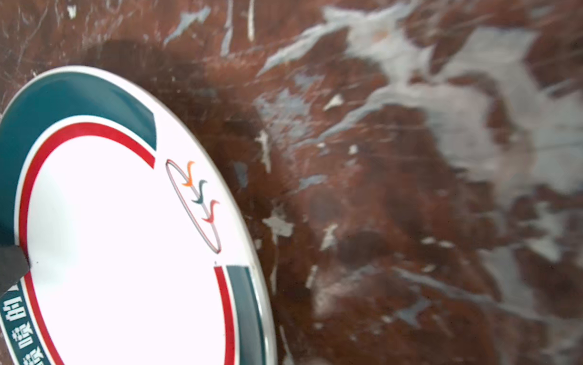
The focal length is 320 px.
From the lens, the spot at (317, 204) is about 10.2 cm away.
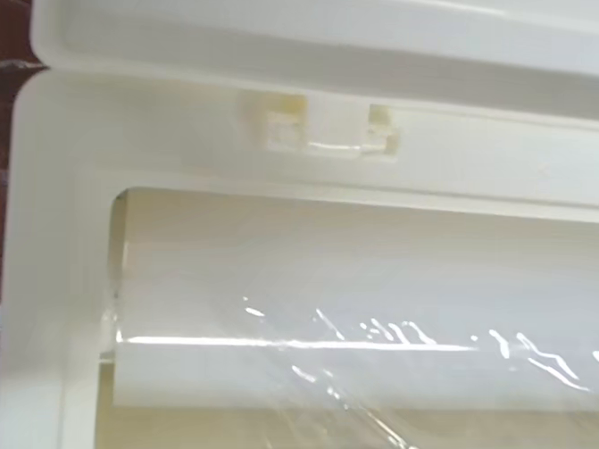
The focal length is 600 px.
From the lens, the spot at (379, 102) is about 12.4 cm away.
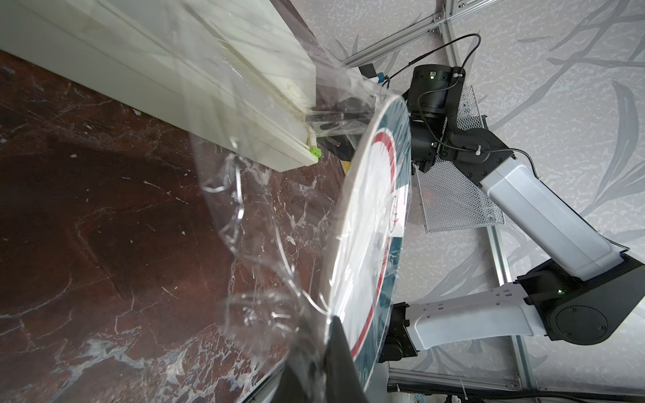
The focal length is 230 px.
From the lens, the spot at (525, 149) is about 62.5 cm away.
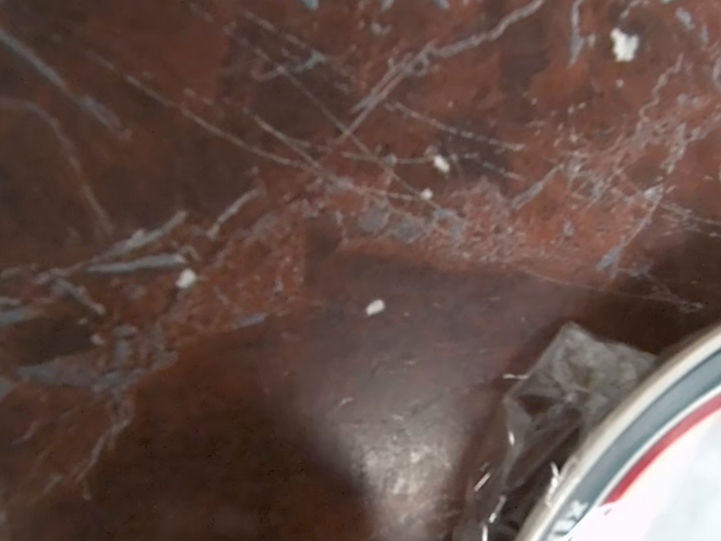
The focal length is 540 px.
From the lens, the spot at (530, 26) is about 9.4 cm away.
